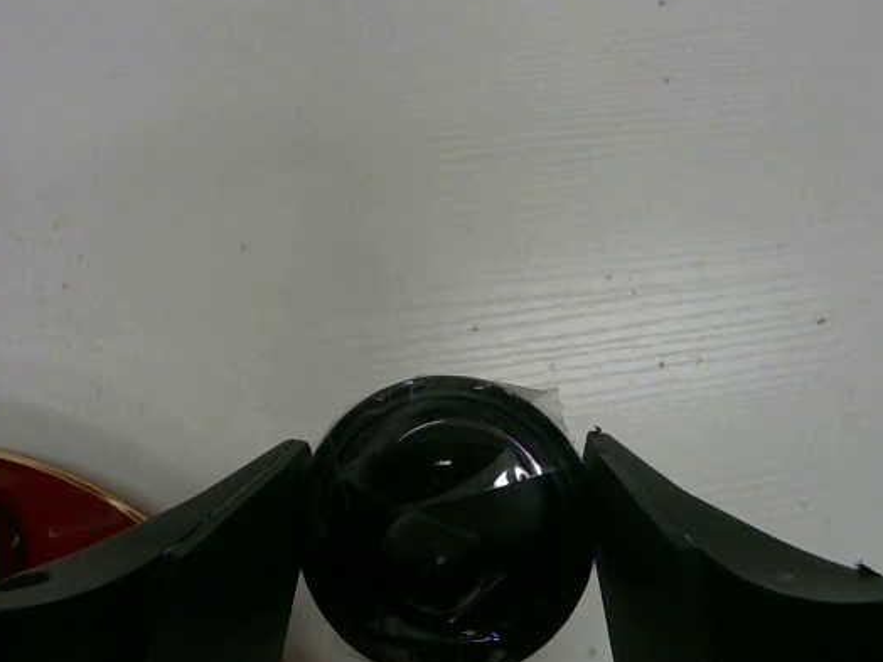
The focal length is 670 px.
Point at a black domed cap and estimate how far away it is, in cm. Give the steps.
Location: (450, 556)
Opposite edges: (312, 528), (588, 528)
Size in pixels = 588 - 312 = 276 px
Physical size ~ 5.4 cm
Depth = focal length * physical size / size in pixels = 670 * 5.4 / 276 = 13.1 cm
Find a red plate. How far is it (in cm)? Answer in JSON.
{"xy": [56, 509], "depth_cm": 23.9}
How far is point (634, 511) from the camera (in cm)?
10.1
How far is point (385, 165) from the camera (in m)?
0.25
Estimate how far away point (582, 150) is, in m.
0.25
